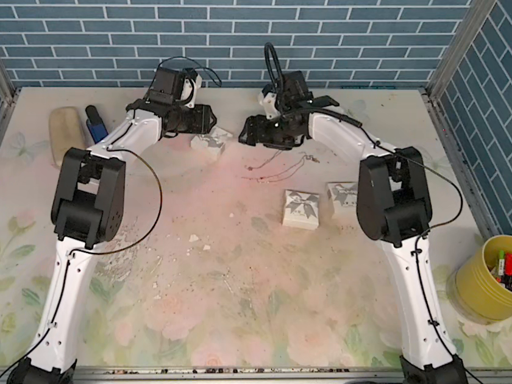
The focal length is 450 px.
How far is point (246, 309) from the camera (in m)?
0.866
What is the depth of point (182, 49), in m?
1.171
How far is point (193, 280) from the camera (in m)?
0.899
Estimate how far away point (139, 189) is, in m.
1.037
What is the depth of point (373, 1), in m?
1.065
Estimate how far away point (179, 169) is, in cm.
104.0
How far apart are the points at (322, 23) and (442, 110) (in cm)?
45.7
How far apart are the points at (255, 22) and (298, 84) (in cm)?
26.8
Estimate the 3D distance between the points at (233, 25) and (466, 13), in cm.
56.6
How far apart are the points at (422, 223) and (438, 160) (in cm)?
51.4
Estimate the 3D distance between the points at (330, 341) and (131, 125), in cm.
53.8
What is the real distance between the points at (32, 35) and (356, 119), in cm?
86.6
